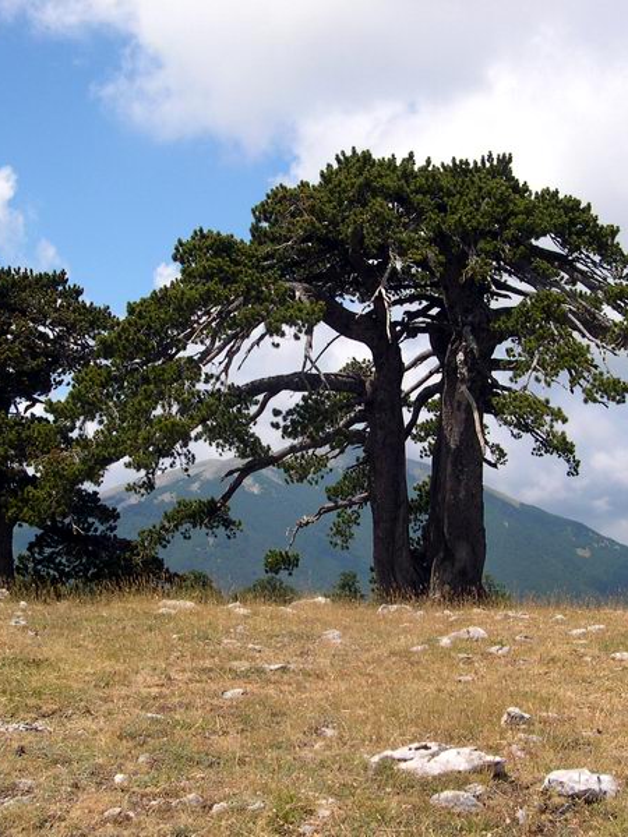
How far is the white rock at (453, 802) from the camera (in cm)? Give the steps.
Endpoints: (430, 798), (482, 804)
True size ≈ 38.7 cm
Size in pixels = √((482 − 430)² + (804 − 798)²) = 52 px
Focal length ≈ 970 px
Distance from the camera = focal length × true size ÷ size in pixels = 970 × 38.7 ÷ 52 = 721.9 cm
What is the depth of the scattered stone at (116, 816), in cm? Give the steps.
Endpoints: (101, 815), (136, 815)
True size ≈ 25.6 cm
Size in pixels = 136 − 101 = 35 px
Distance from the camera = focal length × true size ÷ size in pixels = 970 × 25.6 ÷ 35 = 709.5 cm
